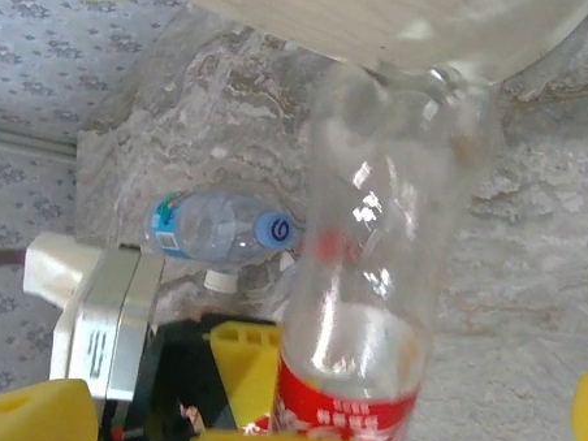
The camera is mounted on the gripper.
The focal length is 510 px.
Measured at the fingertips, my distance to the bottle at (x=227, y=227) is 37.6 cm.
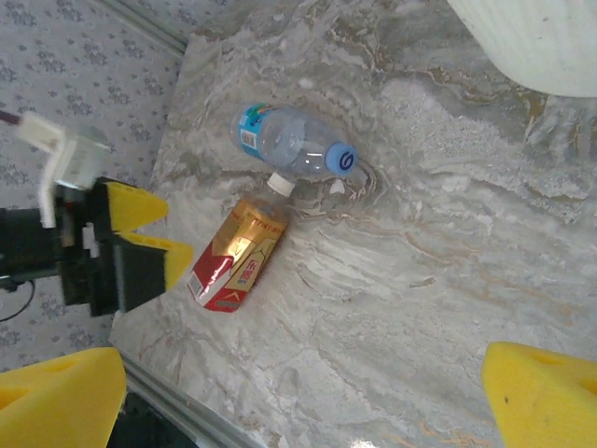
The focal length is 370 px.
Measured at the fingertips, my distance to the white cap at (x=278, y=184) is 33.6 cm.
